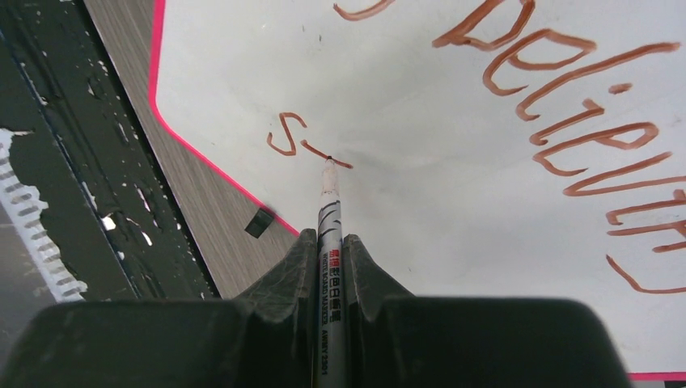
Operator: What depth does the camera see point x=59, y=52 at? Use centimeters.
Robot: Around 27 centimeters.
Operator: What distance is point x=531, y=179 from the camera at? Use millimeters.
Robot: About 155 millimeters from the camera.
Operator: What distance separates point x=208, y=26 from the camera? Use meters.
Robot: Approximately 0.18 meters.
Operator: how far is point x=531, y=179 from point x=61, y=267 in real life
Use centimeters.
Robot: Looks like 36 centimeters.
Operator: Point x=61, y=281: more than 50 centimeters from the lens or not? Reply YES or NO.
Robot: NO
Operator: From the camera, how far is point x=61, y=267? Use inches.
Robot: It's about 12 inches away.
